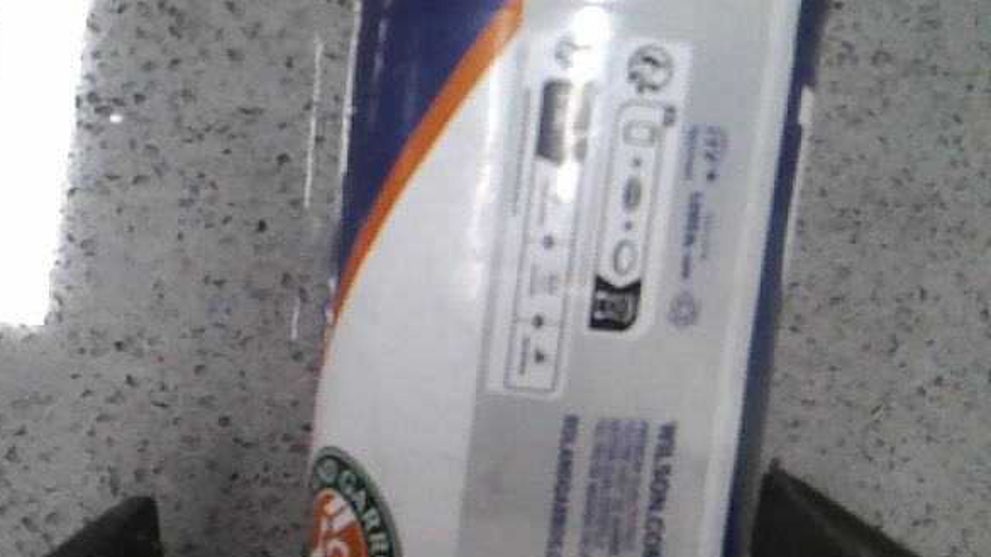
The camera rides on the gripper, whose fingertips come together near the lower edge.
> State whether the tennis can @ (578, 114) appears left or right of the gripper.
Right!
